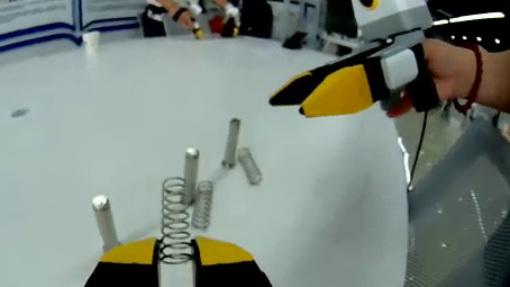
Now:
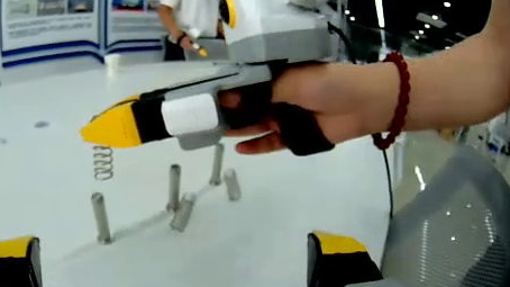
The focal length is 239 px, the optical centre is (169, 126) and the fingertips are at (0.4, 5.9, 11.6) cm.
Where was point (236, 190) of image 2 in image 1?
[255, 172]
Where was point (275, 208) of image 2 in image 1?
[299, 189]
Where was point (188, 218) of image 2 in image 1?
[209, 211]
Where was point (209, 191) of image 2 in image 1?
[225, 176]
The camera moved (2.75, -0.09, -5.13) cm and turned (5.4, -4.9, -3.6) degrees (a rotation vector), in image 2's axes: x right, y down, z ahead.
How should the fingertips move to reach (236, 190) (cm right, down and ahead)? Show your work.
Same point in image 1: (255, 172)
Lens distortion: small
Corrected for the turn = (255, 172) rotated by (-5.4, 4.9, 3.6) degrees = (277, 204)
Disparity in x = 277 − 236 = 41 px
Pixels from centre = 277 − 169 = 108 px
Depth = (focal length × move right − pixels from centre × move ahead) / disparity = (239 × 2.75 − 108 × (-5.13)) / 41 = (657.25 − (-554.04)) / 41 = 1211.29 / 41 = 29.5 cm
Right of the camera ≈ 8.7 cm
Down from the camera ≈ 8.4 cm
Offset = (right, down, depth) − fingertips = (8.7, 8.4, 29.5) − (0.4, 5.9, 11.6) = (8.3, 2.5, 17.9) cm
Would the fingertips close on that exact spot? no
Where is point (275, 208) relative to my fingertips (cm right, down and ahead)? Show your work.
Same point in image 1: (299, 189)
Lens distortion: too large to triangulate
Estimated depth ≈ 26.2 cm
Right of the camera ≈ 13.1 cm
Down from the camera ≈ 10.2 cm
Offset = (right, down, depth) − fingertips = (13.1, 10.2, 26.2) − (0.4, 5.9, 11.6) = (12.7, 4.3, 14.6) cm
Would the fingertips close on that exact spot? no
